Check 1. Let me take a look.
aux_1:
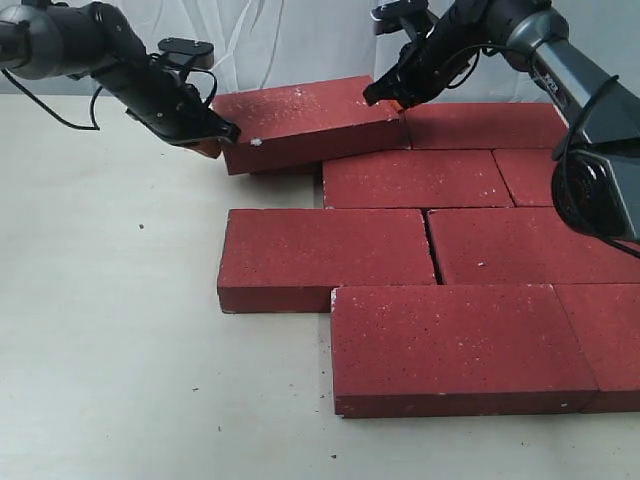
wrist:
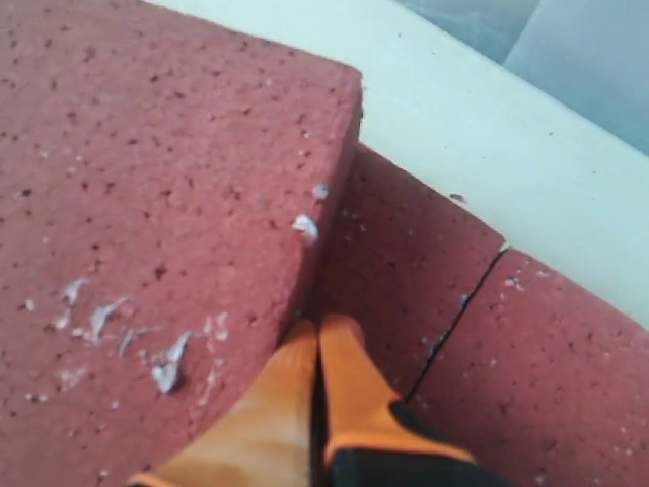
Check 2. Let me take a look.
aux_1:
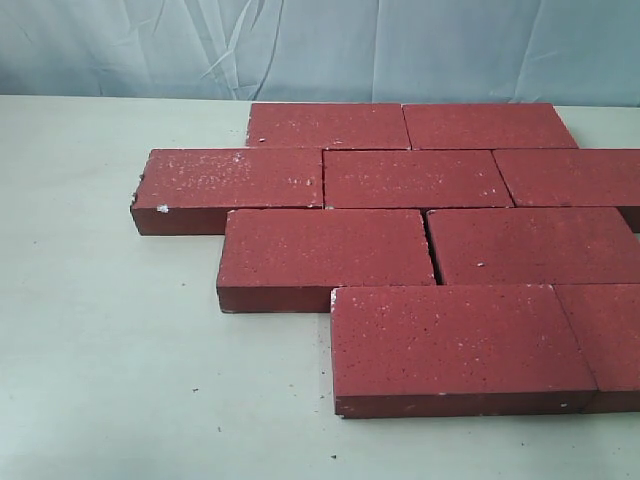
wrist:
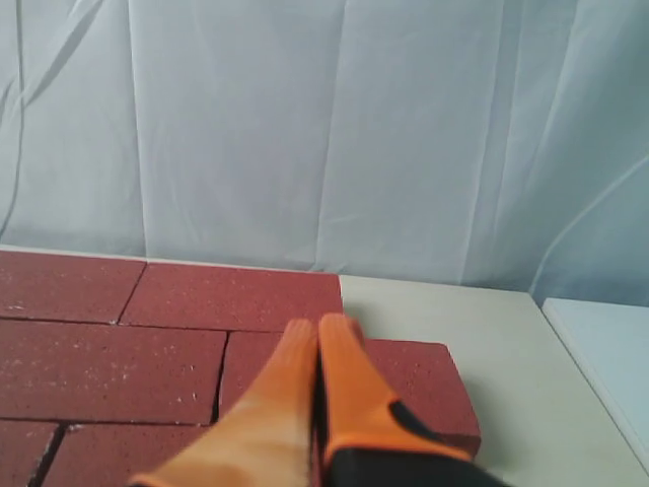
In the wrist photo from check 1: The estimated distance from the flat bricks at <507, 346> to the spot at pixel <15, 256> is 5.1 inches.
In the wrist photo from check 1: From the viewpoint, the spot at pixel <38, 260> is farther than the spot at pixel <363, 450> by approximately 1.5 inches.
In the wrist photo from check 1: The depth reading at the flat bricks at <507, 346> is 5.8 inches.
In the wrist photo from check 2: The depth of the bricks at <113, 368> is 18.2 inches.
